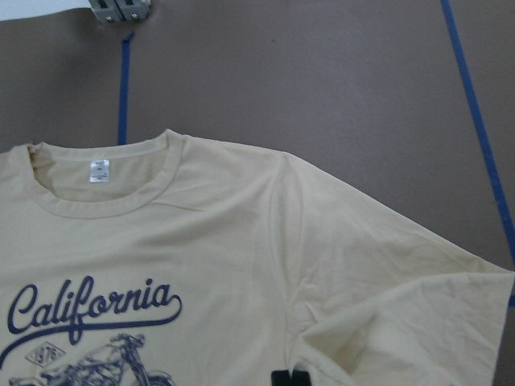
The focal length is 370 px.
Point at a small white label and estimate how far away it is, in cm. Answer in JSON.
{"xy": [99, 174], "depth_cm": 41.8}
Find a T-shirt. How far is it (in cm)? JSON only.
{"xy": [172, 259], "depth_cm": 38.3}
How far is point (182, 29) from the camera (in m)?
0.473
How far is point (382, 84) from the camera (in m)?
0.429
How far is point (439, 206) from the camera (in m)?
0.381
